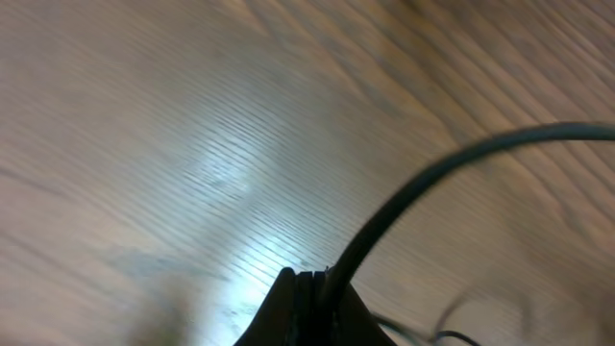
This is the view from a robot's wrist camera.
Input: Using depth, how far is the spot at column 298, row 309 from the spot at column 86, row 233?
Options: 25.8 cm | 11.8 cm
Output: 25.8 cm
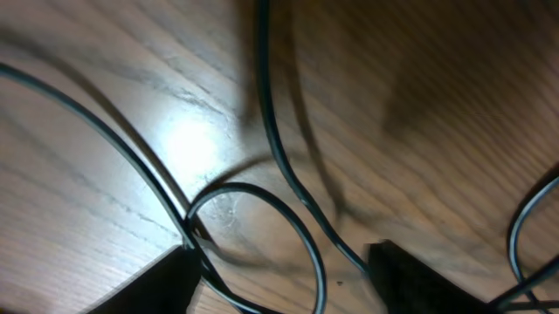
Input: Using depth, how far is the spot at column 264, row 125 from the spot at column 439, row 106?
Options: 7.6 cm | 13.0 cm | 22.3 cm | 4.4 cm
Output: 7.6 cm
